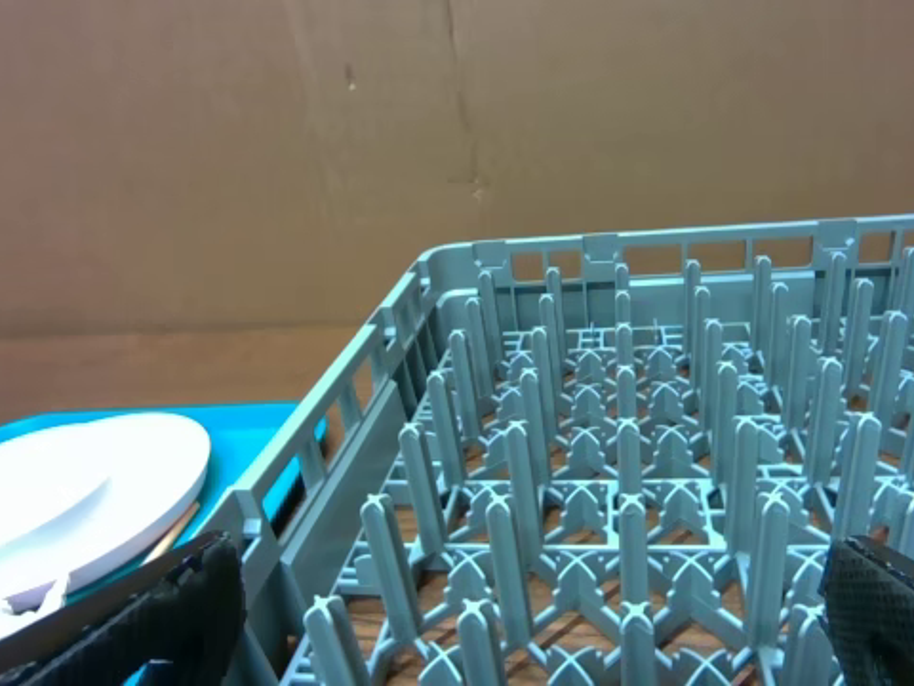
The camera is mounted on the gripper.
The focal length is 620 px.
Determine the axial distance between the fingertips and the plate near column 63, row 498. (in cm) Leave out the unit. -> 20.5
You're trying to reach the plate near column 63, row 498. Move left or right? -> left
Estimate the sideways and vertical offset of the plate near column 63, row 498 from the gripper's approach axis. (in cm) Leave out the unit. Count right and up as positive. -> [-26.8, -15.5]
